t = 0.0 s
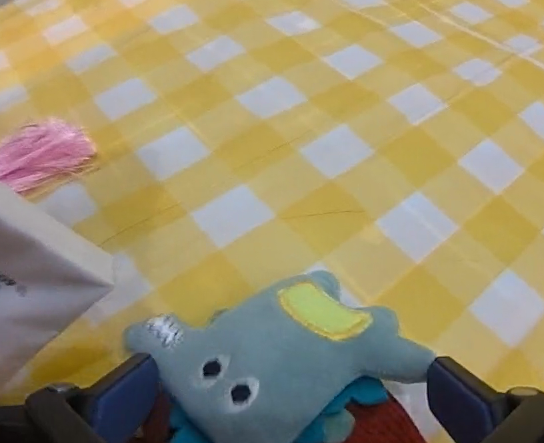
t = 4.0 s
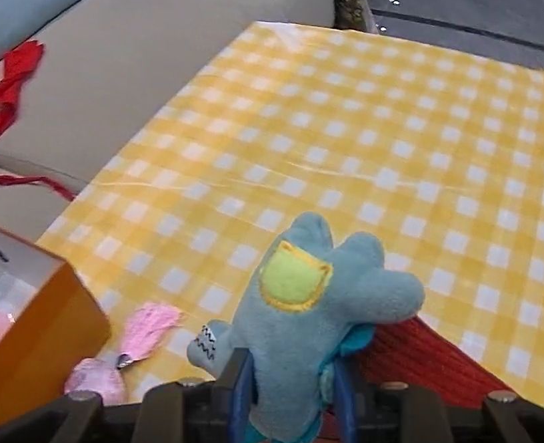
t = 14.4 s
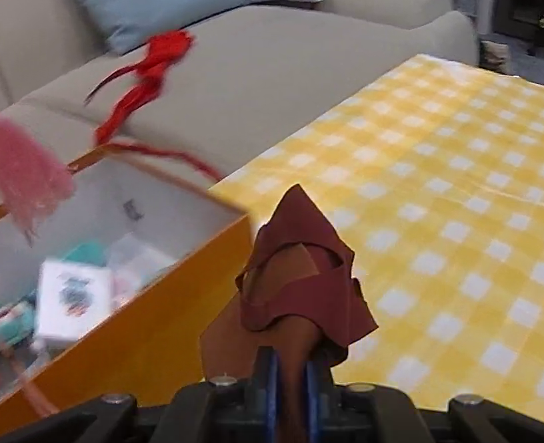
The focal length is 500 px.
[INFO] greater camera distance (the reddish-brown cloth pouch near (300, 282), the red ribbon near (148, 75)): the red ribbon
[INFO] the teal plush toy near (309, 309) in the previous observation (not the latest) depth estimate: 5.5 inches
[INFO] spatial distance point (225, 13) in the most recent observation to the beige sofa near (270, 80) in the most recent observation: 18.6 inches
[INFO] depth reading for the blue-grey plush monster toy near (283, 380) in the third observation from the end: 5.8 inches
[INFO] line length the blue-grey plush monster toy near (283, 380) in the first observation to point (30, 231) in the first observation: 3.3 inches
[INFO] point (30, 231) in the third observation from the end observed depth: 4.7 inches
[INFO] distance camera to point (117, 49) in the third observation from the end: 12.1 inches
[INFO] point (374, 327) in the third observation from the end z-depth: 6.2 inches
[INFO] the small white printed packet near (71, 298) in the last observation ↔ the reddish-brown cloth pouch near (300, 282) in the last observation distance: 13.6 inches
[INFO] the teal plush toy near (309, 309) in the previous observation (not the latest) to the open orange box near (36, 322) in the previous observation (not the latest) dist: 14.9 inches
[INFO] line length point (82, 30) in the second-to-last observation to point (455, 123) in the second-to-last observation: 33.1 inches
